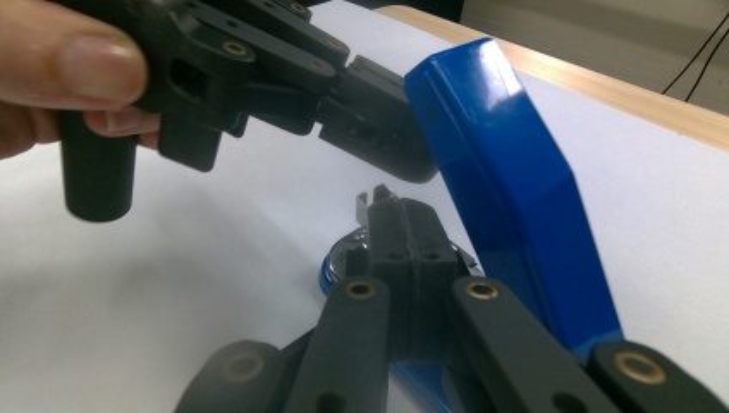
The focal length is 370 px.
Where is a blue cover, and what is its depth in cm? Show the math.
Position in the image: (502, 162)
Edges: (464, 225), (572, 177)
Size in the image = √((572 - 464)² + (225 - 177)²) = 118 px
Actual size ≈ 3.0 cm
Distance from the camera = focal length · actual size / size in the image = 370 · 3.0 / 118 = 9.4 cm
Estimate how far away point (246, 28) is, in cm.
9.6
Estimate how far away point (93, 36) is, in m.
0.075
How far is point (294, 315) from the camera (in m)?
0.158
